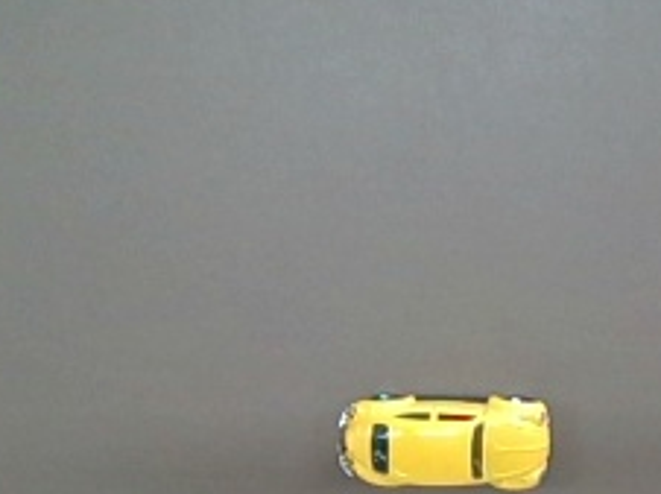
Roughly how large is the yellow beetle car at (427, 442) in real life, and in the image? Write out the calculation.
Real size ≈ 10.6 cm
Edges: (340, 442), (548, 442)
Apparent size = 548 - 340 = 208 px
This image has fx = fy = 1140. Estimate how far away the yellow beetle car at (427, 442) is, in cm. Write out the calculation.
Distance = focal length * real size / apparent size = 1140 * 10.6 / 208 = 58.1 cm
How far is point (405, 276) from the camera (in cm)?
58.9
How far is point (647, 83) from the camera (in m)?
0.571
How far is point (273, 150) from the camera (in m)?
0.576
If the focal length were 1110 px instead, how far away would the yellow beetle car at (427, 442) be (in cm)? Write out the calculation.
Distance = focal length * real size / apparent size = 1110 * 10.6 / 208 = 56.6 cm
